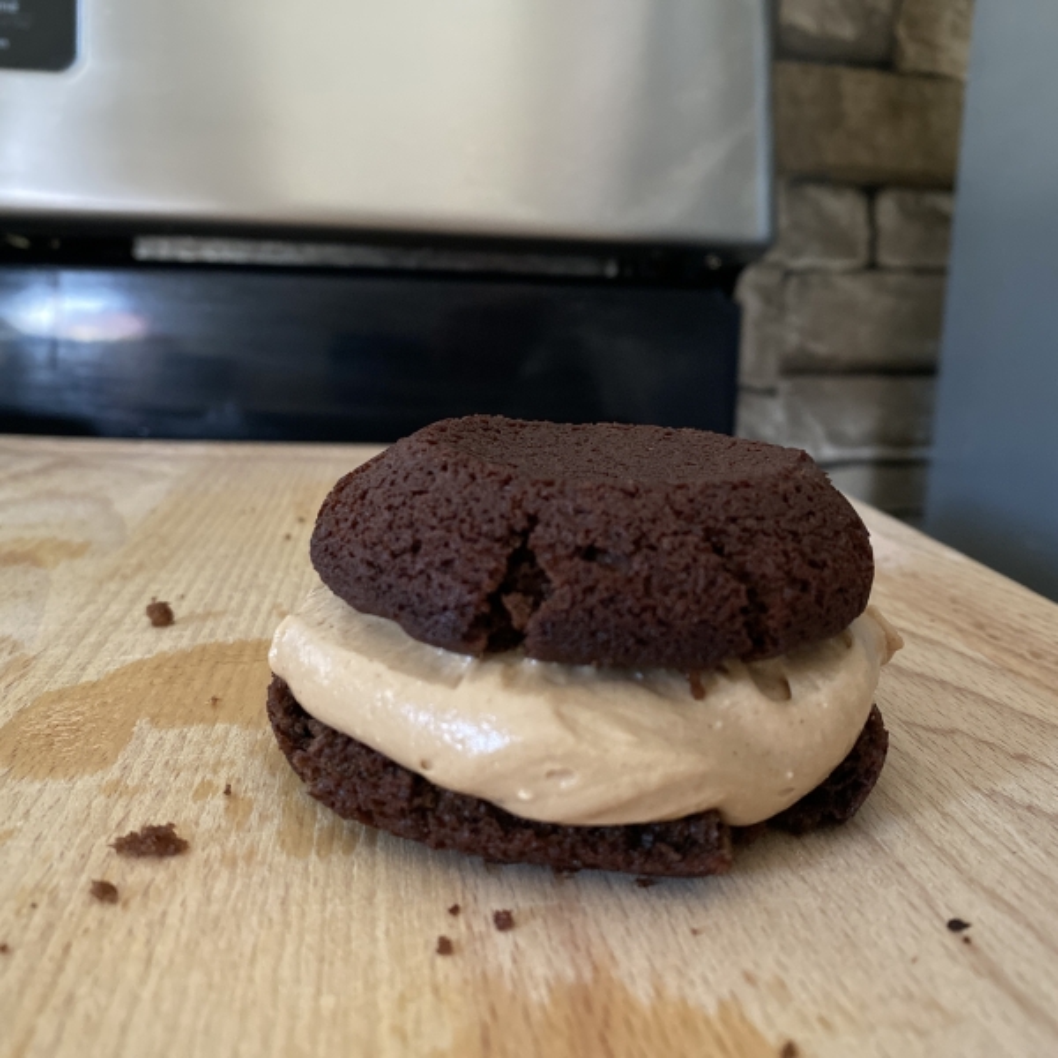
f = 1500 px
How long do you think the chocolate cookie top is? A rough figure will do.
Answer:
Approx. 3 inches.
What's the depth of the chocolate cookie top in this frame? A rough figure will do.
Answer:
Approx. 7 inches.
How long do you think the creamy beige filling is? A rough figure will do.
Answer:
Approx. 3 inches.
